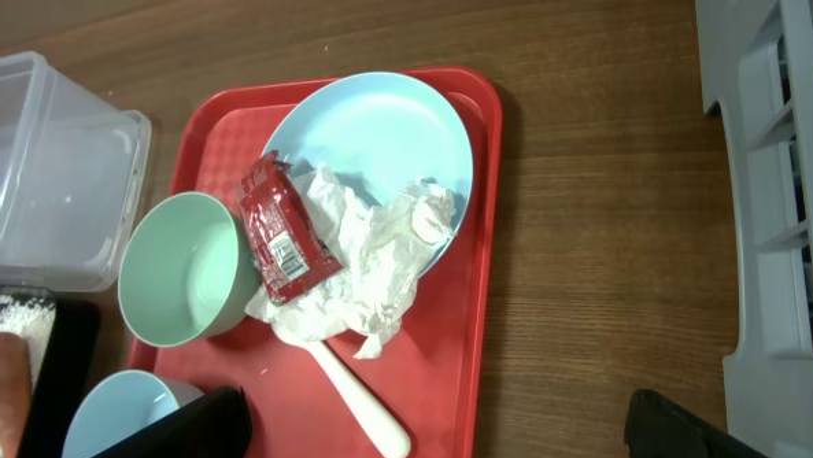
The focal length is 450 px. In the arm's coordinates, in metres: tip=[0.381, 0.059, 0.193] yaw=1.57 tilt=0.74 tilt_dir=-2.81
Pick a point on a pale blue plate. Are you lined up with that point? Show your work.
Pale blue plate: at (376, 125)
Where the gripper would land if lowered straight down: (527, 380)
Gap right in the image ≈ -0.109 m
Gap up in the image ≈ 0.194 m
Image right, in the arm's axes = (cos(yaw), sin(yaw)) = (cos(1.57), sin(1.57)) = (0.001, 1.000)
Image up, in the arm's axes = (-sin(yaw), cos(yaw)) = (-1.000, 0.001)
Move = gap right * image right + gap up * image up = -0.109 * (0.001, 1.000) + 0.194 * (-1.000, 0.001) = (-0.194, -0.109) m
Goal = tip + move = (0.381, 0.059) + (-0.194, -0.109) = (0.187, -0.050) m
Length of the move = sqrt((-0.194)^2 + (-0.109)^2) = 0.223 m
Lined up (within 0.02 m)? 0.223 >= 0.02, so no
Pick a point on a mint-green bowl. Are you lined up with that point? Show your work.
Mint-green bowl: at (189, 274)
Where the gripper would land if lowered straight down: (527, 380)
Gap right in the image ≈ -0.284 m
Gap up in the image ≈ 0.082 m
Image right, in the arm's axes = (cos(yaw), sin(yaw)) = (cos(1.57), sin(1.57)) = (0.001, 1.000)
Image up, in the arm's axes = (-sin(yaw), cos(yaw)) = (-1.000, 0.001)
Move = gap right * image right + gap up * image up = -0.284 * (0.001, 1.000) + 0.082 * (-1.000, 0.001) = (-0.082, -0.284) m
Goal = tip + move = (0.381, 0.059) + (-0.082, -0.284) = (0.299, -0.225) m
Length of the move = sqrt((-0.082)^2 + (-0.284)^2) = 0.296 m
Lined up (within 0.02 m)? 0.296 >= 0.02, so no
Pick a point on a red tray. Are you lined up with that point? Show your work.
Red tray: at (311, 454)
Where the gripper would land if lowered straight down: (527, 380)
Gap right in the image ≈ -0.152 m
Gap up in the image ≈ -0.054 m
Image right, in the arm's axes = (cos(yaw), sin(yaw)) = (cos(1.57), sin(1.57)) = (0.001, 1.000)
Image up, in the arm's axes = (-sin(yaw), cos(yaw)) = (-1.000, 0.001)
Move = gap right * image right + gap up * image up = -0.152 * (0.001, 1.000) + (-0.054) * (-1.000, 0.001) = (0.054, -0.152) m
Goal = tip + move = (0.381, 0.059) + (0.054, -0.152) = (0.435, -0.093) m
Length of the move = sqrt(0.054^2 + (-0.152)^2) = 0.161 m
Lined up (within 0.02 m)? 0.161 >= 0.02, so no
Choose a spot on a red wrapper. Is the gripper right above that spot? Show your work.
Red wrapper: at (296, 261)
Where the gripper would land if lowered straight down: (527, 380)
Gap right in the image ≈ -0.151 m
Gap up in the image ≈ 0.078 m
Image right, in the arm's axes = (cos(yaw), sin(yaw)) = (cos(1.57), sin(1.57)) = (0.001, 1.000)
Image up, in the arm's axes = (-sin(yaw), cos(yaw)) = (-1.000, 0.001)
Move = gap right * image right + gap up * image up = -0.151 * (0.001, 1.000) + 0.078 * (-1.000, 0.001) = (-0.078, -0.151) m
Goal = tip + move = (0.381, 0.059) + (-0.078, -0.151) = (0.303, -0.092) m
Length of the move = sqrt((-0.078)^2 + (-0.151)^2) = 0.170 m
Lined up (within 0.02 m)? 0.170 >= 0.02, so no
